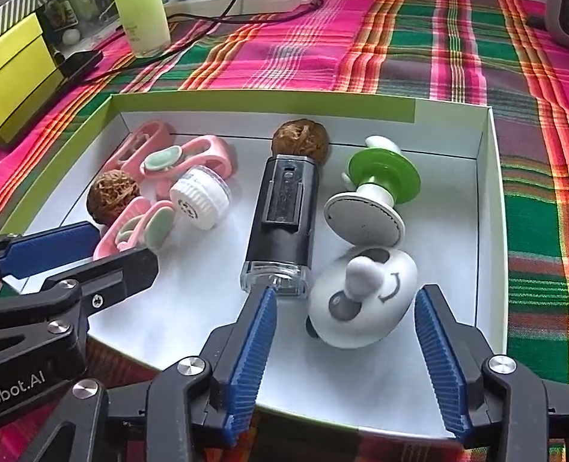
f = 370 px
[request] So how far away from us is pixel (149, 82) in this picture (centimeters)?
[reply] 30.5
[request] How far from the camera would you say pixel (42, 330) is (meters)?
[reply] 0.085
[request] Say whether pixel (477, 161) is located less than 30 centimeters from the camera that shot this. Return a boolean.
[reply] true
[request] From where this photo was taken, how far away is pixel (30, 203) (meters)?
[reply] 0.184
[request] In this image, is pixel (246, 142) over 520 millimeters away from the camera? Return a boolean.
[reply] false
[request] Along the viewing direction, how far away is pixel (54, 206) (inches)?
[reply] 7.9
